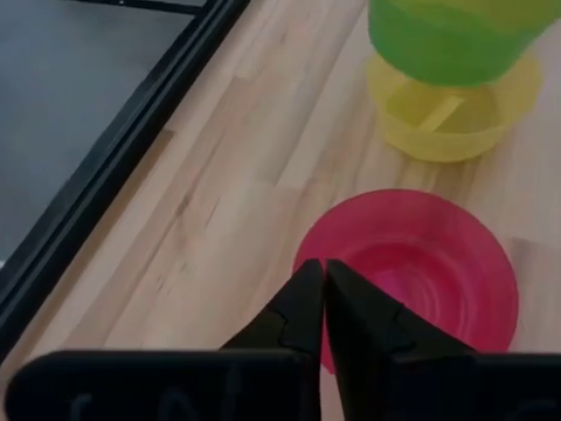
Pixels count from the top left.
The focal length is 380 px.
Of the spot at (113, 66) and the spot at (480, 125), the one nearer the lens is the spot at (480, 125).
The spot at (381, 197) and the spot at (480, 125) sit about 12.2cm from each other.
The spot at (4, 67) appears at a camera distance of 234.6cm.
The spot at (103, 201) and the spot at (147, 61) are 205.0cm apart.
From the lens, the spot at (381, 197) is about 23.3cm away.
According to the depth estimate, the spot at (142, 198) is 32.8cm from the camera.
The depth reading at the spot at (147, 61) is 211.5cm.
